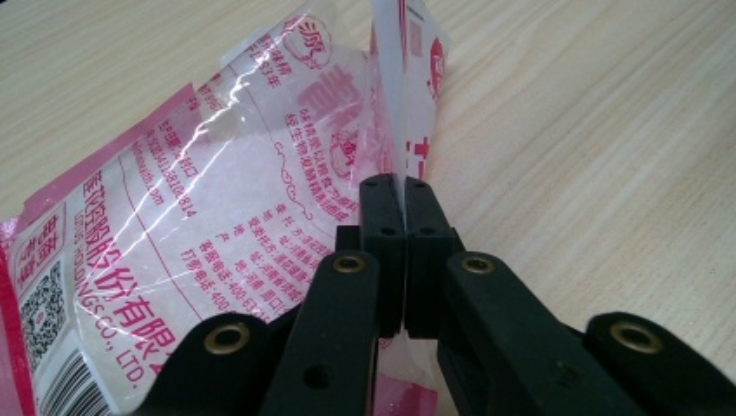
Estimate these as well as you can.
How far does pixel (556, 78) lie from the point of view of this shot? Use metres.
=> Around 0.15 m.
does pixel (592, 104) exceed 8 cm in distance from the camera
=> Yep
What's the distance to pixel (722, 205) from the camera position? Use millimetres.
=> 115 mm or so.
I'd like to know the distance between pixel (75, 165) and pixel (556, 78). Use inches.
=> Close to 8 in.
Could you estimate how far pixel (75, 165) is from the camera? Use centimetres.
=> Around 17 cm.
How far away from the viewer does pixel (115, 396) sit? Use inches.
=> Roughly 3 in from the viewpoint.
